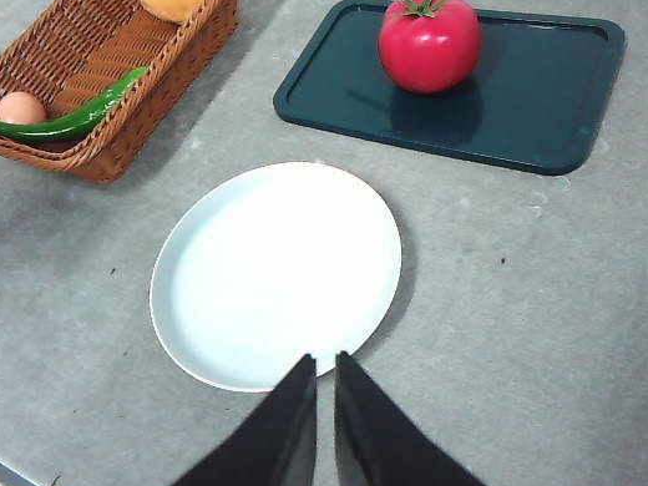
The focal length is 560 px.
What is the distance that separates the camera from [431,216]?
16.19 inches

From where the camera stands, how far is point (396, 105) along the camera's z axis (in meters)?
0.475

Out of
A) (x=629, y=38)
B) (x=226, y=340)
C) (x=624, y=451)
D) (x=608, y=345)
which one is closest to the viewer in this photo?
(x=624, y=451)

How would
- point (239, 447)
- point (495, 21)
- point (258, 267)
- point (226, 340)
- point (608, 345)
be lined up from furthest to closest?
1. point (495, 21)
2. point (258, 267)
3. point (226, 340)
4. point (608, 345)
5. point (239, 447)

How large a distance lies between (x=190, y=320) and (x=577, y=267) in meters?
0.266

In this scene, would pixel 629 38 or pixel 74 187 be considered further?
pixel 74 187

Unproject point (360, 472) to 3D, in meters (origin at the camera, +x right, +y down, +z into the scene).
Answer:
(0.006, 0.036, 0.088)

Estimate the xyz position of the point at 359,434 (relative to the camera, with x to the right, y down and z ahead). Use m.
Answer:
(0.005, 0.029, 0.087)

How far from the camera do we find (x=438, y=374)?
34.8 cm

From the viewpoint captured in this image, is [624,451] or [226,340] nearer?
[624,451]

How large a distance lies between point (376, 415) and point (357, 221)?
1.067ft

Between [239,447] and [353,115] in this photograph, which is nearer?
[239,447]

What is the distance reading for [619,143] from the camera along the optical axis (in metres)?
0.407

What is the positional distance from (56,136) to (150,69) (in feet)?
0.351

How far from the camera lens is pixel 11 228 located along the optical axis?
506 mm

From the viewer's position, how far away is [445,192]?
0.420 metres

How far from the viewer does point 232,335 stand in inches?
15.39

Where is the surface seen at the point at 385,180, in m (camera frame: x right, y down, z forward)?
(0.048, -0.049, 0.439)

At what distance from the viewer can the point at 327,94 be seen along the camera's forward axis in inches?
19.74

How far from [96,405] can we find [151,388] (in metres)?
0.040

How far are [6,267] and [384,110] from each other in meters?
0.348

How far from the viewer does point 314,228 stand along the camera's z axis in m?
0.424

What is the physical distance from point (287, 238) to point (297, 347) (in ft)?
0.292
